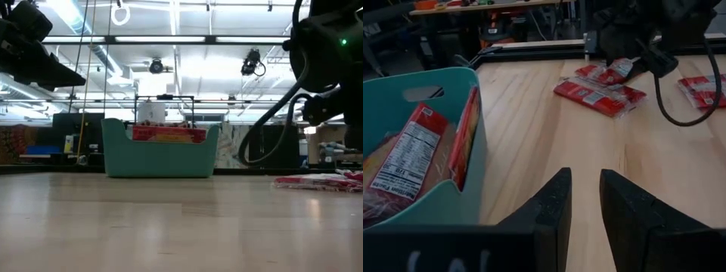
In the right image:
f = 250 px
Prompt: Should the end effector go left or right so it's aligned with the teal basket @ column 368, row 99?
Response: Left

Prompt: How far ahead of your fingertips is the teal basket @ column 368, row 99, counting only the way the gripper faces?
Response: Roughly 23.7 cm

